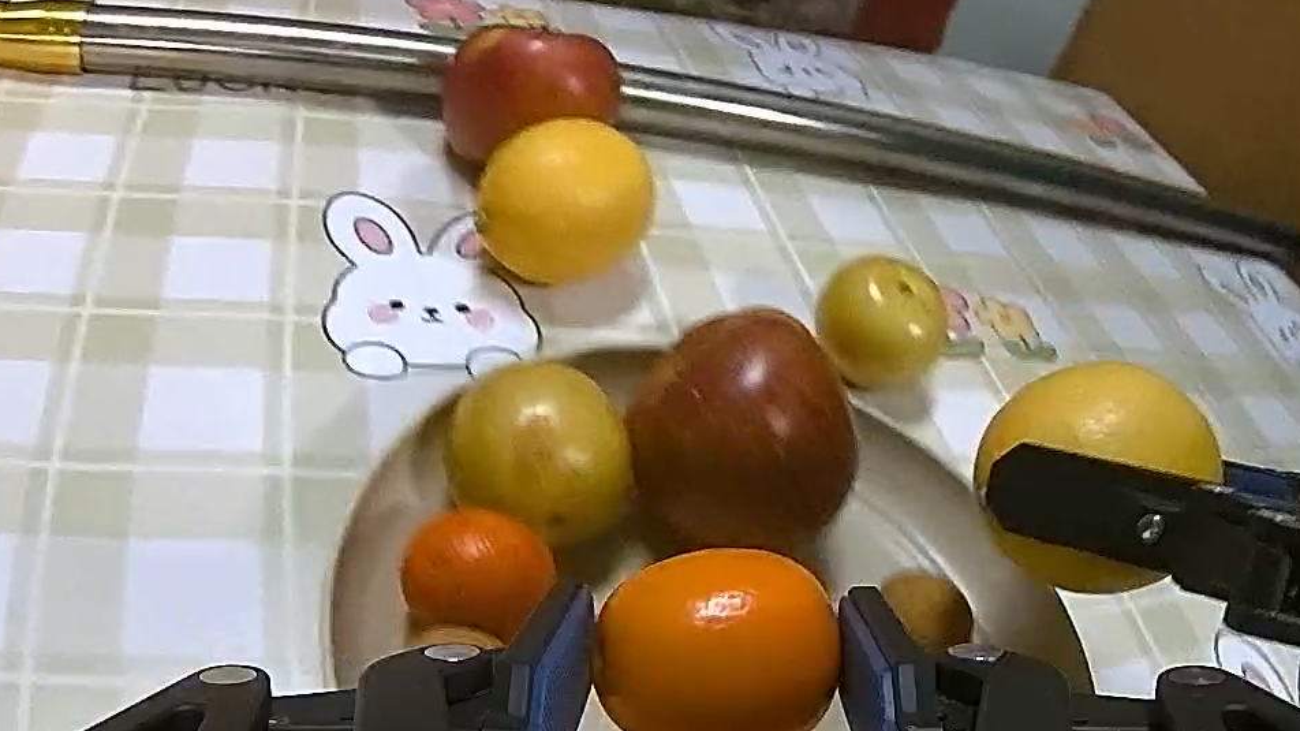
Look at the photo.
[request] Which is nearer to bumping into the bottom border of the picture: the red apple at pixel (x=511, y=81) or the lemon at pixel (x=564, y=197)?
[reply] the lemon
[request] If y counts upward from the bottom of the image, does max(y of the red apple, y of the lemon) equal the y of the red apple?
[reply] yes
